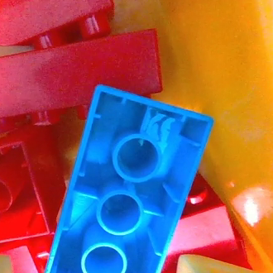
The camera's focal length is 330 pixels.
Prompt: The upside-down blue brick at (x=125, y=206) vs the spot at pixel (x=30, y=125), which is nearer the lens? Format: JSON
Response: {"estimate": "upside-down blue brick at (x=125, y=206)"}

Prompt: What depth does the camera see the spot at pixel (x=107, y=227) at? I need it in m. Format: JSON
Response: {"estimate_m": 0.087}

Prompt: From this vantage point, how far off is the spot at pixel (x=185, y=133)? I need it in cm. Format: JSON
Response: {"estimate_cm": 9.0}

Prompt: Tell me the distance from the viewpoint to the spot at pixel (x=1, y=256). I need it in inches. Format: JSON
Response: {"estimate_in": 3.2}

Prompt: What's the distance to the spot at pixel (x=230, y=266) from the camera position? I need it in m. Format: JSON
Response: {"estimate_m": 0.082}

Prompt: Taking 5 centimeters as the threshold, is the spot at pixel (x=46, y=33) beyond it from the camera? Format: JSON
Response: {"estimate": true}

